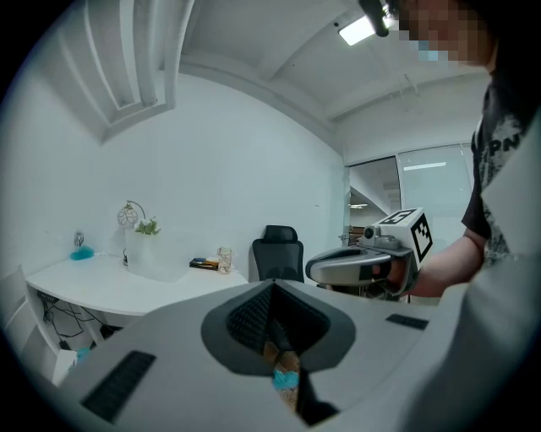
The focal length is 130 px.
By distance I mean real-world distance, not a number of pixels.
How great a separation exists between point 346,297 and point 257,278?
4.137ft

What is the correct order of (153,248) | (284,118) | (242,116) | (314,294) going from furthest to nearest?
1. (284,118)
2. (242,116)
3. (153,248)
4. (314,294)

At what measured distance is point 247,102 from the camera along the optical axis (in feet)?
3.580

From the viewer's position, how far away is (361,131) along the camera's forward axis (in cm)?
178.3

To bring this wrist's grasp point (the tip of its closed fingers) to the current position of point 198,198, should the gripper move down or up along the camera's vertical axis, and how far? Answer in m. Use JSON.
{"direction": "up", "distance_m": 0.191}

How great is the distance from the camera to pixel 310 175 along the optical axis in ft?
5.223

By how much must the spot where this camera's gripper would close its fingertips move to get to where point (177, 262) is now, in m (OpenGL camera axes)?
(-0.685, -0.283, -0.658)

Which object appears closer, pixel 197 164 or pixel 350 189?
pixel 197 164

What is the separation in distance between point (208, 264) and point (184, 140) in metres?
0.976

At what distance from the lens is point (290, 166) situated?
55.36 inches

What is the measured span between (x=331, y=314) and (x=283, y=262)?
113.9cm

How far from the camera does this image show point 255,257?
1058mm

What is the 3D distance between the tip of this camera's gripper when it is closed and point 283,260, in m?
1.089

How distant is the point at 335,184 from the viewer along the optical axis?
191.7cm

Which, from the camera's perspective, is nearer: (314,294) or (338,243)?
(314,294)

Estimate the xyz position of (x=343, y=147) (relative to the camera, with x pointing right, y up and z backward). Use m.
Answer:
(1.406, 1.348, -2.099)

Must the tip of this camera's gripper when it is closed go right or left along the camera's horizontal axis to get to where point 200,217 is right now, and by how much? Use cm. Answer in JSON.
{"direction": "left", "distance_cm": 55.3}

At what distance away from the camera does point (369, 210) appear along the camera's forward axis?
3.521m

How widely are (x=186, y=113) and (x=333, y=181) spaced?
207.7cm

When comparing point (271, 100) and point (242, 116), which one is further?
point (271, 100)

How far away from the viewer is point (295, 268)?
1.140m

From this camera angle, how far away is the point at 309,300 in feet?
0.234

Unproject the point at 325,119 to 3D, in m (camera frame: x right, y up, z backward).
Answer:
(1.044, 1.887, -2.007)

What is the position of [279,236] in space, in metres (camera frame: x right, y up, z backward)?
(0.079, -0.192, -1.189)

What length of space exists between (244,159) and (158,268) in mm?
1103

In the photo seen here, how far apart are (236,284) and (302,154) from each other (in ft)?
5.169

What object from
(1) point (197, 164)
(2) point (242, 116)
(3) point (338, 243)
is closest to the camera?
(1) point (197, 164)
